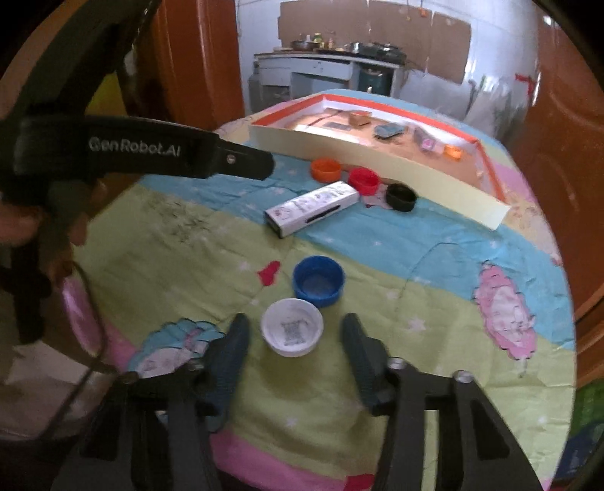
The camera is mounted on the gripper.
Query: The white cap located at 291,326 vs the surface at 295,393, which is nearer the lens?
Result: surface at 295,393
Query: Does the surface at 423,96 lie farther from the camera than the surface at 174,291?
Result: Yes.
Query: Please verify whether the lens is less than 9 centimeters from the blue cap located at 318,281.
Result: No.
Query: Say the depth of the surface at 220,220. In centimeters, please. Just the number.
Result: 18.3
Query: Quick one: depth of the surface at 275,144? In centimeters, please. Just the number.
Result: 24.4
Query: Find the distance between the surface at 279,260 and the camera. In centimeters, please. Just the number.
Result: 15.7
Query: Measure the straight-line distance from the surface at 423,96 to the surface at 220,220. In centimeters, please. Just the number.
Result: 212.5
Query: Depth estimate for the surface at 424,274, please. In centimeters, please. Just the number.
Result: 14.6
